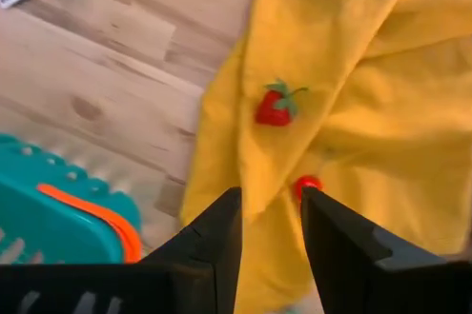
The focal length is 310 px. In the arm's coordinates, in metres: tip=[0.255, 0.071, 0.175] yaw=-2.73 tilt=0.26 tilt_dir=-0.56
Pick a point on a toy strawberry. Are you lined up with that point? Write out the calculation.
Toy strawberry: pixel (277, 108)
Going straight down, the gripper lands at: (286, 139)
Gap right in the picture ≈ -0.007 m
Gap up in the picture ≈ 0.028 m
Picture right, in the arm's axes = (cos(yaw), sin(yaw)) = (cos(-2.73), sin(-2.73)) = (-0.916, -0.400)
Picture up, in the arm's axes = (-sin(yaw), cos(yaw)) = (0.400, -0.916)
Move = gap right × picture right + gap up × picture up = -0.007 × (-0.916, -0.400) + 0.028 × (0.400, -0.916) = (0.018, -0.023) m
Goal = tip + move = (0.255, 0.071) + (0.018, -0.023) = (0.273, 0.048) m
Length of the move = √(0.018² + (-0.023)²) = 0.029 m
Lined up (within 0.02 m)? 0.029 ≥ 0.02, so no
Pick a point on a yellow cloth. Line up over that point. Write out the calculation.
Yellow cloth: pixel (368, 42)
Going straight down, the gripper lands at: (286, 139)
Gap right in the picture ≈ 0.065 m
Gap up in the picture ≈ 0.082 m
Picture right, in the arm's axes = (cos(yaw), sin(yaw)) = (cos(-2.73), sin(-2.73)) = (-0.916, -0.400)
Picture up, in the arm's axes = (-sin(yaw), cos(yaw)) = (0.400, -0.916)
Move = gap right × picture right + gap up × picture up = 0.065 × (-0.916, -0.400) + 0.082 × (0.400, -0.916) = (-0.027, -0.101) m
Goal = tip + move = (0.255, 0.071) + (-0.027, -0.101) = (0.228, -0.030) m
Length of the move = √((-0.027)² + (-0.101)²) = 0.105 m
Lined up before the move (within 0.02 m)? 0.105 ≥ 0.02, so no
